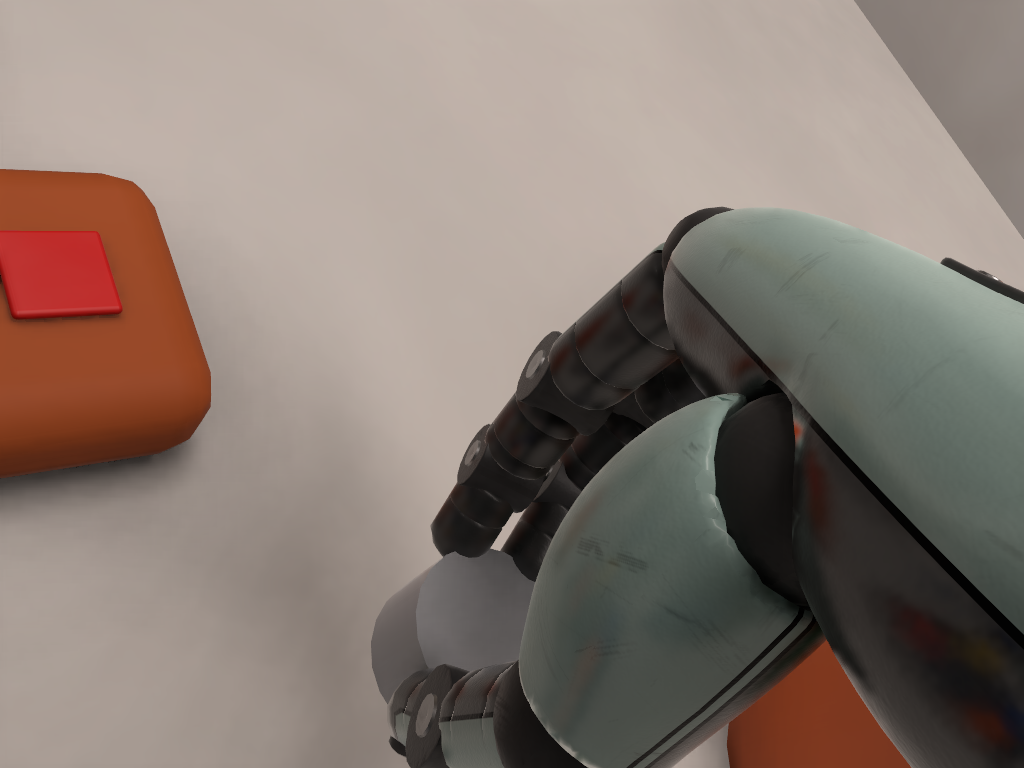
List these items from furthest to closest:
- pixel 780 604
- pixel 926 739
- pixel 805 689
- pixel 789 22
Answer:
1. pixel 789 22
2. pixel 805 689
3. pixel 780 604
4. pixel 926 739

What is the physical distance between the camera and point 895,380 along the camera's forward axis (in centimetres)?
7.7

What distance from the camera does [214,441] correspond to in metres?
0.269

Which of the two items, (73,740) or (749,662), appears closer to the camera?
(749,662)

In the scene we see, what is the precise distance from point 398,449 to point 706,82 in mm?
400

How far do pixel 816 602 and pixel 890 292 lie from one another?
0.032 metres

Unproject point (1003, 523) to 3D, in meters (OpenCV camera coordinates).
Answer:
(0.034, 0.010, 0.062)

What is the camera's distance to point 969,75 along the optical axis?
4.472 ft

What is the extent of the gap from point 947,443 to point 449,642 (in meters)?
0.125

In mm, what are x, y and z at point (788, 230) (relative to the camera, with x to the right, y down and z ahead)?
(35, -19, 112)

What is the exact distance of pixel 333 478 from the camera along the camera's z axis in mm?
285

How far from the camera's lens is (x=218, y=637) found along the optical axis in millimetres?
240

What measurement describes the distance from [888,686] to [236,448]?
23.2cm

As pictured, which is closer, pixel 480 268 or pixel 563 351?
pixel 563 351

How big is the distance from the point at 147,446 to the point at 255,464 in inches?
1.56

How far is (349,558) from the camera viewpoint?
273 millimetres

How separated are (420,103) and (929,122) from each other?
591 millimetres

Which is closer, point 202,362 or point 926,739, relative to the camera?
point 926,739

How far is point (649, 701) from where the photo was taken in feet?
0.315

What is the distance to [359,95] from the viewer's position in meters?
0.389

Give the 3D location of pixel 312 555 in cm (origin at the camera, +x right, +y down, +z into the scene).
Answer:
(-6.0, 5.1, 26.7)

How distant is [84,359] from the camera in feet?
0.725

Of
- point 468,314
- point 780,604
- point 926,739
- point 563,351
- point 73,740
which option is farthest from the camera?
point 468,314
